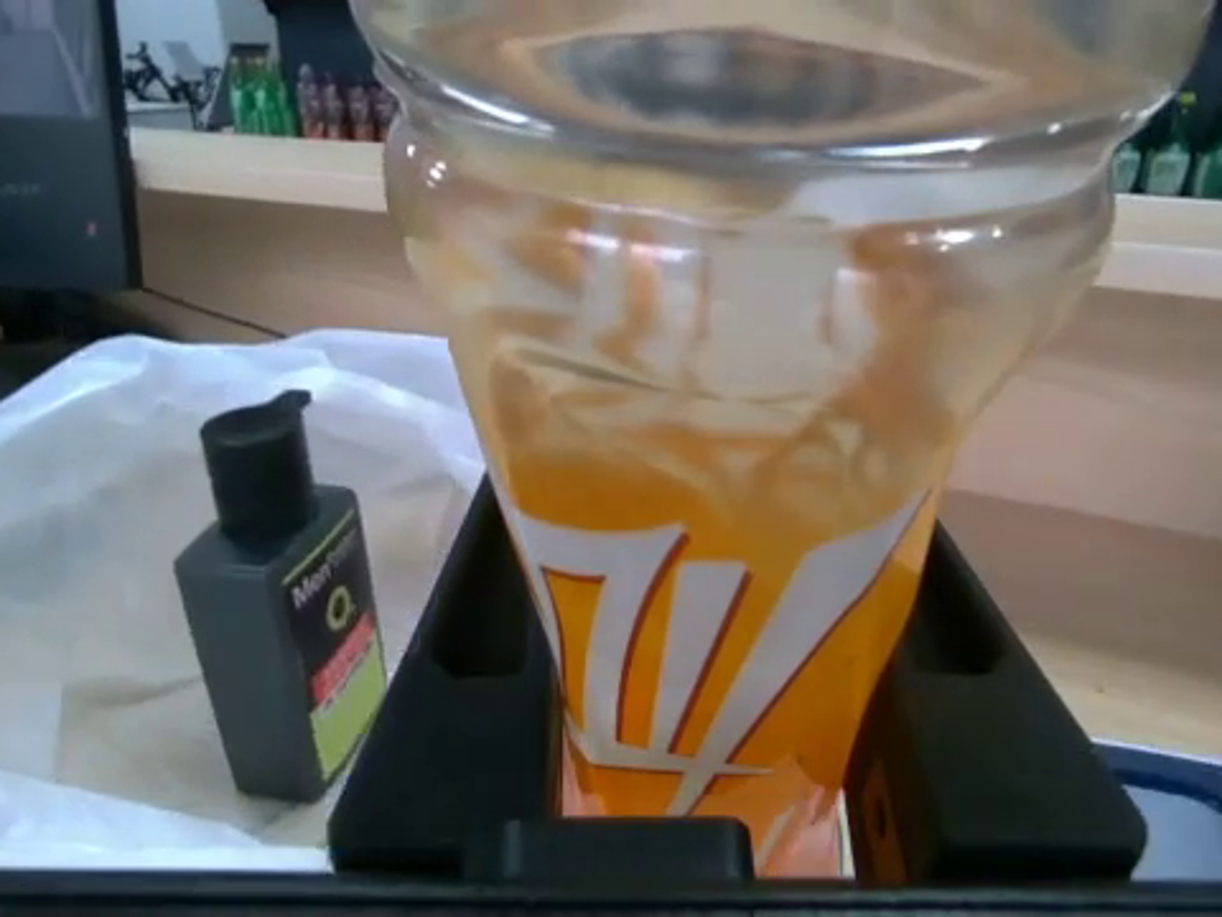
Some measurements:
Operator: Determine whether the dark bottle seen at <271, 571> is wider than 0.05 m.
Robot: yes
Operator: From this vantage point, how far off is the dark bottle seen at <271, 571>? (in metres) A rough figure will do. Answer in a sentence.
Robot: Relative to the camera, the dark bottle seen at <271, 571> sits at a depth of 0.25 m.
Operator: how long the dark bottle seen at <271, 571> in real life
(in metres) A rough figure will do. Answer in a sentence.
Robot: The object referred to as the dark bottle seen at <271, 571> is roughly 0.14 m long.
